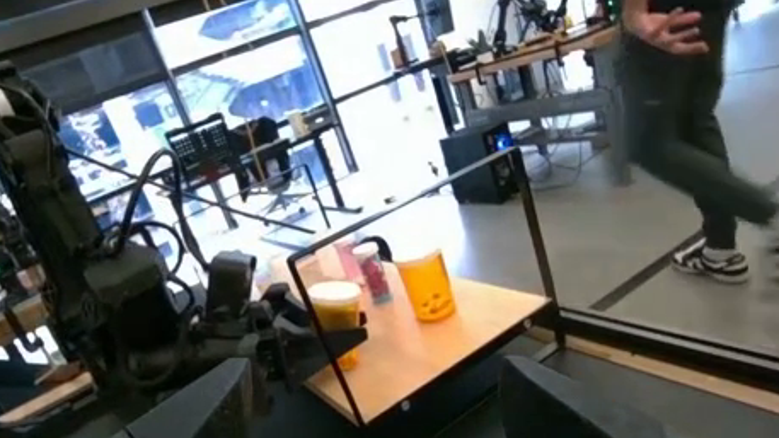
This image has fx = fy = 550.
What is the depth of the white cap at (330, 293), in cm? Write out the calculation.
Actual size ≈ 4.4 cm
Opposite edges: (309, 293), (360, 293)
Apparent size = 360 - 309 = 51 px
Depth = focal length * actual size / apparent size = 550 * 4.4 / 51 = 47.5 cm
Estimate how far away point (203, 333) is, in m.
0.46
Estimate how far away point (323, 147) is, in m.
3.82
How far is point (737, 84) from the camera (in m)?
3.76
